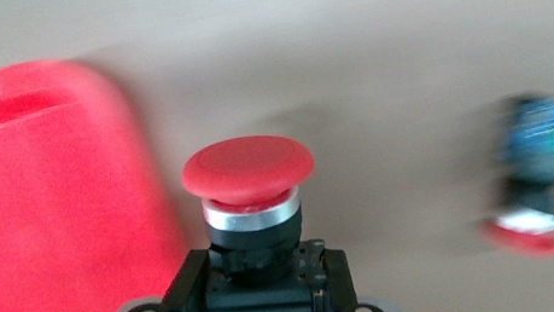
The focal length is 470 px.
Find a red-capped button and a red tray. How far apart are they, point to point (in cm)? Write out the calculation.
Red-capped button: pixel (244, 169), depth ≈ 13.5 cm
Red tray: pixel (40, 215), depth ≈ 24.8 cm
Gap across the image ≈ 12.9 cm
Depth gap = 24.8 - 13.5 = 11.3 cm
Straight-line distance = √(gap across the image² + depth gap²) = √(12.9² + 11.3²) = 17.1 cm
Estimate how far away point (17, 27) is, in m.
0.234
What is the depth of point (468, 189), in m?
0.256
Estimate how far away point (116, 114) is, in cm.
23.8
